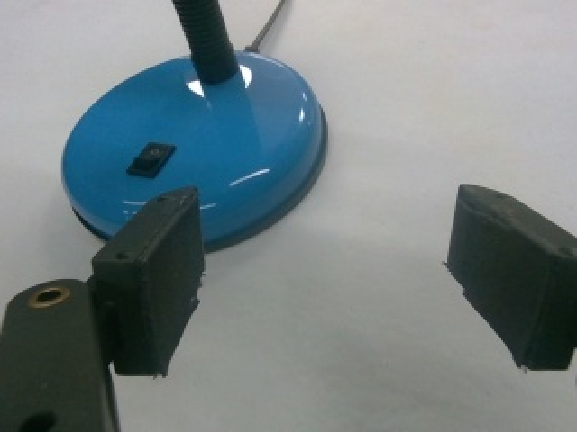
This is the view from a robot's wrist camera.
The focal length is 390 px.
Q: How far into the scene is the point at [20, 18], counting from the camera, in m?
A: ~0.393 meters
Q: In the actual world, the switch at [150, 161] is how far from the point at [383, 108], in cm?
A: ~13.1 centimeters
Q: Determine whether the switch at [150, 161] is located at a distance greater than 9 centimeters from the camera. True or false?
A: true
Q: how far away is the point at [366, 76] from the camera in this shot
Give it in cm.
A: ~24.8 centimeters
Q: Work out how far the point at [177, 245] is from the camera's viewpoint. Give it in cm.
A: ~8.5 centimeters
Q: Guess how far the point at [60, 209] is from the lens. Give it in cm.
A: ~21.0 centimeters
